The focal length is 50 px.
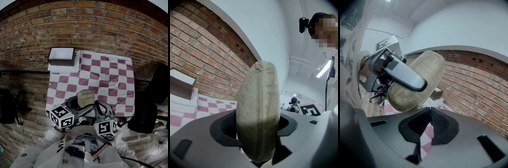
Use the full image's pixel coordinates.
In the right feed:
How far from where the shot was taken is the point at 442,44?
47.6 cm

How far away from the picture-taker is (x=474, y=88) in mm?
332

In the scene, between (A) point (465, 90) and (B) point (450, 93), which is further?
(B) point (450, 93)

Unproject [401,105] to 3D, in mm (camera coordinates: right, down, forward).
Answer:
(-51, 47, 106)

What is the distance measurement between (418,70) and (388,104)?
41.9 centimetres

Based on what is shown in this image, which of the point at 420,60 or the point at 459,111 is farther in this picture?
the point at 459,111

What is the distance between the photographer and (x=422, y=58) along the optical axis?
0.385 ft

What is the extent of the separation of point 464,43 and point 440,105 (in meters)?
0.70

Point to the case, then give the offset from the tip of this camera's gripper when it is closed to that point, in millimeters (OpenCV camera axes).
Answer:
(433, 67), offset (11, -89, 0)

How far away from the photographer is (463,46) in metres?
0.31

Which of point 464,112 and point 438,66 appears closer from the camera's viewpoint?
point 438,66

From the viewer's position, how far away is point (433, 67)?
107 mm

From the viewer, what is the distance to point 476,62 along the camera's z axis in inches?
12.07

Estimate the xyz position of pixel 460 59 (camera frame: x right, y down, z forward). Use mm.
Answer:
(412, -284, 437)

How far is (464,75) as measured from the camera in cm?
40.9

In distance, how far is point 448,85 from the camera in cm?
55.2

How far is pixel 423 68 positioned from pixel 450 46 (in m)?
0.57

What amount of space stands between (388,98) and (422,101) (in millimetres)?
90
